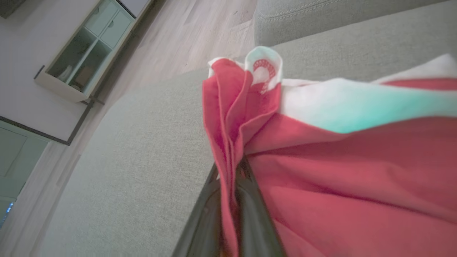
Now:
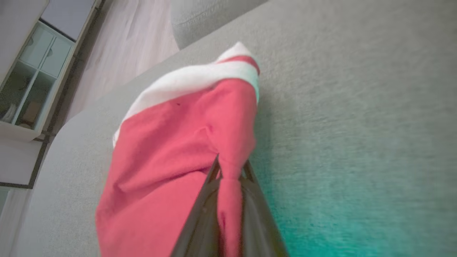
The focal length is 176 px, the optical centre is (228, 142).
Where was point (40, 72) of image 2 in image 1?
[99, 41]
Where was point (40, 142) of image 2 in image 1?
[85, 105]
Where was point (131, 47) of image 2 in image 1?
[188, 33]
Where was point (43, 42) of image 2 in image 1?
[107, 13]
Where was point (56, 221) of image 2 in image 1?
[109, 195]
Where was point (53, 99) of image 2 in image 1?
[105, 68]
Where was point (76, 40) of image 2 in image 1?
[136, 17]
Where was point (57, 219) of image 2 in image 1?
[110, 193]
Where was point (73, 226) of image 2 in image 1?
[131, 208]
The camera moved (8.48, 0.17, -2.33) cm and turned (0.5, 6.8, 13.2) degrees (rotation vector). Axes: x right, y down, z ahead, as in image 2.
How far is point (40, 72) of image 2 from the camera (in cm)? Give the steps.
In image 1: (99, 41)
Lens distortion: too large to triangulate
Depth by eye: about 148.8 cm
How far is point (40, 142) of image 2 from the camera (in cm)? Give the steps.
In image 1: (85, 105)
Lens distortion: too large to triangulate
Depth by eye: about 161.2 cm
